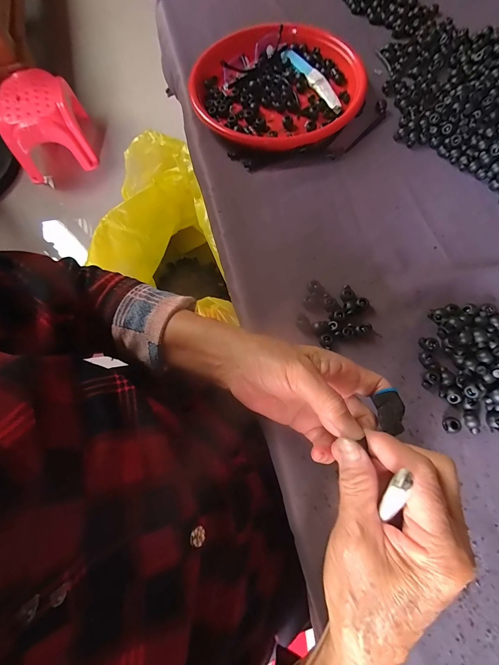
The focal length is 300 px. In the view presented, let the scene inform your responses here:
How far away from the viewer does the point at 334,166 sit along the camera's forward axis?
0.42m

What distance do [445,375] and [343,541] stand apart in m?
0.22

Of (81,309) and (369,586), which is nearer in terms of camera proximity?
(369,586)

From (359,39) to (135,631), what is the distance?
80.0 cm

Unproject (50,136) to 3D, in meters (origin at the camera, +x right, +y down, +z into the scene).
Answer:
(-0.657, -0.648, 0.986)

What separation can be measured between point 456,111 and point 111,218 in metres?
0.55

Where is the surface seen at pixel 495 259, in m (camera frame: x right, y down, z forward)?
(0.298, -0.088, 0.362)

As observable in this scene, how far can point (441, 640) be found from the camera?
0.817 feet

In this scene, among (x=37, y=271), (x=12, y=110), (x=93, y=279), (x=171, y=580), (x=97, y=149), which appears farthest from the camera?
(x=97, y=149)

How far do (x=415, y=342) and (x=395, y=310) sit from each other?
43mm

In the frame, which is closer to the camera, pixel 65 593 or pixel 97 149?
pixel 65 593

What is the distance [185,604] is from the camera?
196 mm

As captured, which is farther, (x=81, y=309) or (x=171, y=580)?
(x=81, y=309)

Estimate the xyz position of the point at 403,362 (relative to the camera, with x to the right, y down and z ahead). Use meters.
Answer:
(0.168, 0.033, 0.327)

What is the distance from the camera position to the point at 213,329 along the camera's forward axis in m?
0.26

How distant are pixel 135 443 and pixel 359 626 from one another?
0.17 meters

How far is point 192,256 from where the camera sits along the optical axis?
0.78 m

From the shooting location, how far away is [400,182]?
41.0 cm

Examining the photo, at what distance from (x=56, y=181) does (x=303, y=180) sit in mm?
1158

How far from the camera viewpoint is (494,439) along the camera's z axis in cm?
29.5

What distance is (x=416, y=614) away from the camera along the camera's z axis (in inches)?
5.93

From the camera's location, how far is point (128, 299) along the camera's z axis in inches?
11.41

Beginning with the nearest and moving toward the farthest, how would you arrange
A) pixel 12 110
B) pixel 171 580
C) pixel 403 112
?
1. pixel 171 580
2. pixel 403 112
3. pixel 12 110
